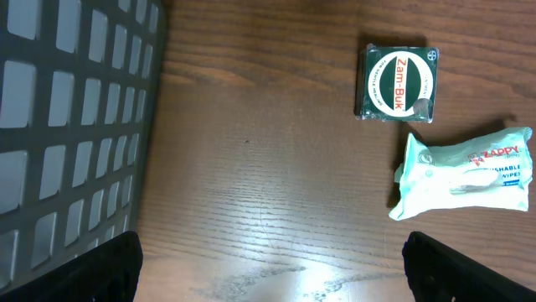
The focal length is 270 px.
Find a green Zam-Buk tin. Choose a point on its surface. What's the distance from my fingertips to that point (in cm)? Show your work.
Where the fingertips would meet: at (267, 248), depth: about 9.5 cm
Green Zam-Buk tin: at (397, 84), depth: about 23.3 cm
Ahead = object depth - fingertip depth = 23.3 - 9.5 = 13.8 cm
Right of the fingertips: about 11.0 cm
Down from the fingertips: about -9.2 cm
Total distance = sqrt(ahead^2 + right^2 + down^2) = sqrt(13.8^2 + 11.0^2 + (-9.2)^2) = 19.9 cm
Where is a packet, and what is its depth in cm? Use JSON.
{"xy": [473, 173], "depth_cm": 22.5}
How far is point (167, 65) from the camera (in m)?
0.268
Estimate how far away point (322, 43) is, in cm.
25.7
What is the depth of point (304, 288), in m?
0.282
